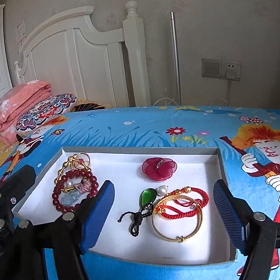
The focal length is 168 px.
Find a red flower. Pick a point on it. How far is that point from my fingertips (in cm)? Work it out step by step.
Where the fingertips would meet: pixel (165, 187), depth ~ 12.9 cm
Red flower: pixel (158, 168), depth ~ 23.0 cm
Forward = object depth - fingertip depth = 23.0 - 12.9 = 10.1 cm
Right of the fingertips ~ -0.8 cm
Down from the fingertips ~ 0.1 cm
Total distance = sqrt(forward**2 + right**2 + down**2) = sqrt(10.1**2 + (-0.8)**2 + 0.1**2) = 10.1 cm
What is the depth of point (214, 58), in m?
0.632
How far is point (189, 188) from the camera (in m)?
0.213
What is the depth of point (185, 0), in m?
0.520
